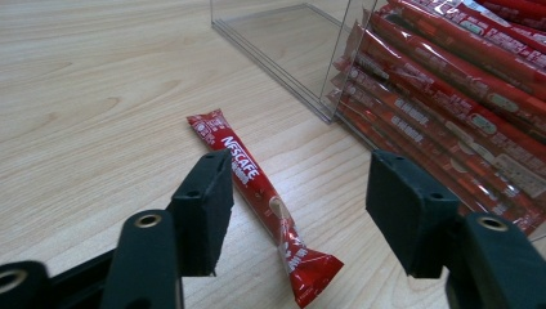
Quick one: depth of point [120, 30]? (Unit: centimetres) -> That's 27.7 centimetres.
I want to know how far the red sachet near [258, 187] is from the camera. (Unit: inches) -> I'd say 6.2 inches.
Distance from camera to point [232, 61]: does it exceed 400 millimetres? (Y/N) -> N
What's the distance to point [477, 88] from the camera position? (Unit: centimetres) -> Estimated at 14.1 centimetres.
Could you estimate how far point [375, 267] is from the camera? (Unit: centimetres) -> I'd estimate 15.3 centimetres.
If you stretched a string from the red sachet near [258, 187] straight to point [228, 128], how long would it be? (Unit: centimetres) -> Close to 5.7 centimetres.
